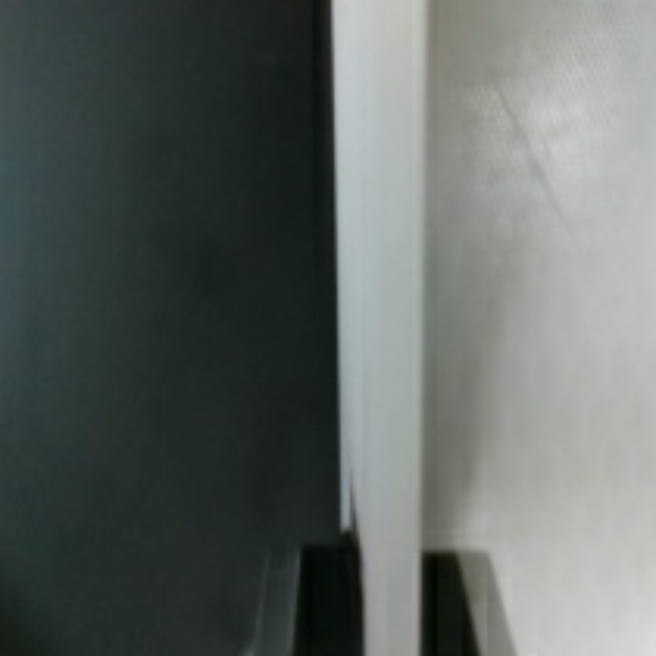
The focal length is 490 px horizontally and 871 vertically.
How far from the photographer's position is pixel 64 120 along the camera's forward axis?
4.45 inches

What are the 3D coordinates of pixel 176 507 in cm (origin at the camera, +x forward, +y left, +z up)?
(12.6, 3.8, -2.5)

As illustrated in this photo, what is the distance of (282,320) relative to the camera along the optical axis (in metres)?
0.115

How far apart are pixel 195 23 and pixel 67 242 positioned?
0.042 metres

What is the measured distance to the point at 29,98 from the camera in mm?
113

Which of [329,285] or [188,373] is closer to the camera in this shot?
[329,285]

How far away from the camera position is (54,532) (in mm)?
130

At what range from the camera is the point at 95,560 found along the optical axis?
0.130 m

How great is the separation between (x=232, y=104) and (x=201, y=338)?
0.032 m

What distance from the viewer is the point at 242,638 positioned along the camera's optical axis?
130 mm

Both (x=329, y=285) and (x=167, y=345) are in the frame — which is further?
(x=167, y=345)

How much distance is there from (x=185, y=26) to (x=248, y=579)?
76mm

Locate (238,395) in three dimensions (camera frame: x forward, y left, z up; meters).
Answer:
(0.120, 0.022, -0.009)

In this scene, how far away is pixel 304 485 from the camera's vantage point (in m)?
0.093

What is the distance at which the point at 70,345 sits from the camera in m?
0.121

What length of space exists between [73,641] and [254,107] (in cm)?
9.4

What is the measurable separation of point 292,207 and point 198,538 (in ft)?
0.177

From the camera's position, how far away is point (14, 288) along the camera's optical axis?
0.394ft

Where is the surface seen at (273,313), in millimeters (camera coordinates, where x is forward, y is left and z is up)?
(116, 13, 2)
